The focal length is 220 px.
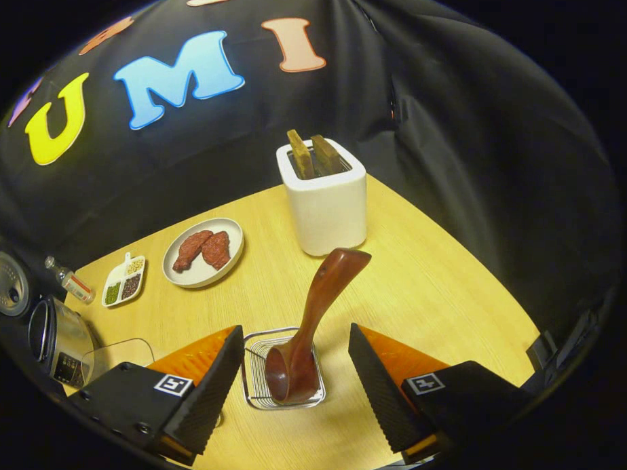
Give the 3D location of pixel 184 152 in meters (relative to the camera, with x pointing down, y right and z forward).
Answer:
(-0.274, -0.367, 0.506)

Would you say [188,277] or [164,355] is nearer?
[164,355]

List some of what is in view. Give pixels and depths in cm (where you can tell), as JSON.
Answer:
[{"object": "wire chopstick holder", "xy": [260, 391]}, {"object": "dark wooden spoon", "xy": [316, 309], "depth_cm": 15.8}, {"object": "divided dish", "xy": [123, 283], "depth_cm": 38.3}, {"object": "small bottle", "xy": [71, 283]}, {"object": "white box", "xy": [325, 193], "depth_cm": 28.5}]

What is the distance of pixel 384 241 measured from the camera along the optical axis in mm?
388

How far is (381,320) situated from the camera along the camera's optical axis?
27.4 cm

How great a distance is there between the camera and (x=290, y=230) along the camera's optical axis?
452mm

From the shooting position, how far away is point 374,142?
0.75 m

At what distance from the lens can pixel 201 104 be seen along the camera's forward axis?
447 millimetres

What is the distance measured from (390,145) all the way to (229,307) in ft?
2.64

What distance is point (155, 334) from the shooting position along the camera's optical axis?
28.8 cm

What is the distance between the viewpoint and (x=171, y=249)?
1.432 feet

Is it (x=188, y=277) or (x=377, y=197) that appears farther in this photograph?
(x=377, y=197)

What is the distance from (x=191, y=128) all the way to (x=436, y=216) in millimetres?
896

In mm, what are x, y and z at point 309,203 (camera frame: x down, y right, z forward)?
(-49, -6, 292)

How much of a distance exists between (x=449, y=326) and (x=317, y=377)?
20.7cm

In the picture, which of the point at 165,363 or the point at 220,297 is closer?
the point at 165,363

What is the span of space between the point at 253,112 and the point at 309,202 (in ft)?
1.55

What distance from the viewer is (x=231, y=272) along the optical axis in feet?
1.27
